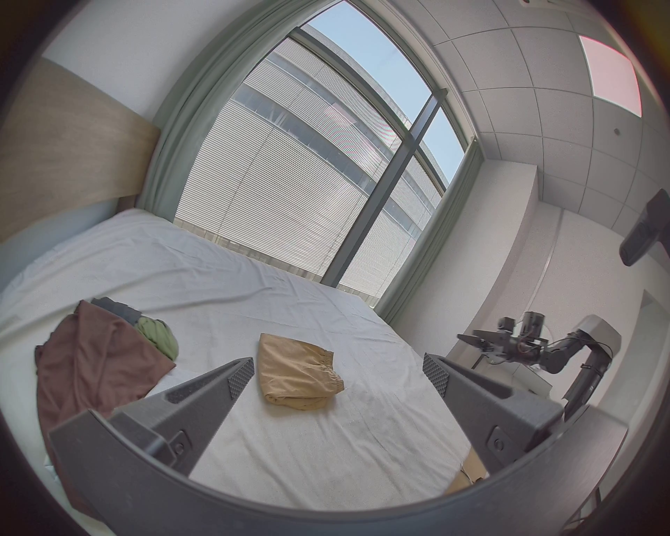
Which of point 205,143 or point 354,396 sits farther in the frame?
point 205,143

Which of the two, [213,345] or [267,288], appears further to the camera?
[267,288]

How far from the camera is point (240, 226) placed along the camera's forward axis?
1.18 metres

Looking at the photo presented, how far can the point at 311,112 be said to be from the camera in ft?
3.51

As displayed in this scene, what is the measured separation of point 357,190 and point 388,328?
1.21 meters

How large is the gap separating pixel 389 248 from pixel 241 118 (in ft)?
5.65

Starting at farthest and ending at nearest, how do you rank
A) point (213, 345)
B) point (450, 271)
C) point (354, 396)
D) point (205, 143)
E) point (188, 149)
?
point (450, 271) > point (205, 143) > point (188, 149) > point (354, 396) > point (213, 345)

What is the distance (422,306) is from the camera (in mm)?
2037

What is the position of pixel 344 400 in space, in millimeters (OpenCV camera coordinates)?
(33, 411, 490)

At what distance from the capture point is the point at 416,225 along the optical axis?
6.407 feet

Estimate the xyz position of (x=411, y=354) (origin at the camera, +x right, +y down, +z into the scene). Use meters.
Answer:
(0.531, 0.594, 1.129)

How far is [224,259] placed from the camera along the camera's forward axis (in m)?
0.92

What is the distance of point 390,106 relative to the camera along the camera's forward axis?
1.30 metres

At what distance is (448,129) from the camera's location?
67.57 inches

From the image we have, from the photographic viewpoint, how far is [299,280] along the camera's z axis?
1340 millimetres

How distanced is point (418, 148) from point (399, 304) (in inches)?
68.65

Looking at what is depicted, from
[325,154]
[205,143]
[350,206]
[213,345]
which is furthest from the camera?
[350,206]

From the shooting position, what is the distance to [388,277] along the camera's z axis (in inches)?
79.46

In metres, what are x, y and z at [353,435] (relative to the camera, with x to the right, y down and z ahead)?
(0.051, 0.447, 0.376)

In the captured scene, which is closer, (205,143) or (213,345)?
(213,345)

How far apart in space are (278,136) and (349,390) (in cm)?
147.6

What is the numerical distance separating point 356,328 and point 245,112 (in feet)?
5.14

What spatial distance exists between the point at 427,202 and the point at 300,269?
5.410 feet
